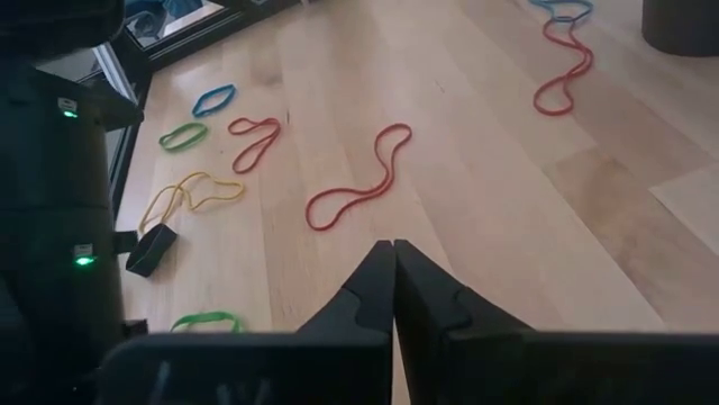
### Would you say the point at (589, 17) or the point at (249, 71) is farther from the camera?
the point at (249, 71)

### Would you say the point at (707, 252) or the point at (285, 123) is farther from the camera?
the point at (285, 123)

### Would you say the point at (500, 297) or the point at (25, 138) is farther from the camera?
the point at (500, 297)

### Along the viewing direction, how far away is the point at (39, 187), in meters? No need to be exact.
0.13 m

